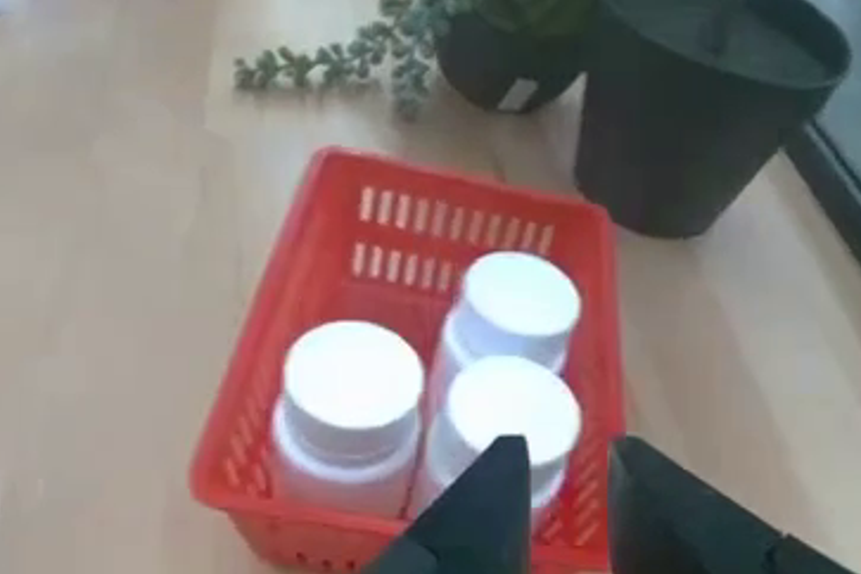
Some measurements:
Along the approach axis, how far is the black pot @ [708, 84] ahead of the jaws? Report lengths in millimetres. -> 236 millimetres from the fingertips.
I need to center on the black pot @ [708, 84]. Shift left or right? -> My answer: right.
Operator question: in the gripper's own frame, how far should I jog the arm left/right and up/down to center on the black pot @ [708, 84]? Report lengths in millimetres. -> The gripper should go 76 millimetres to the right and 52 millimetres up.
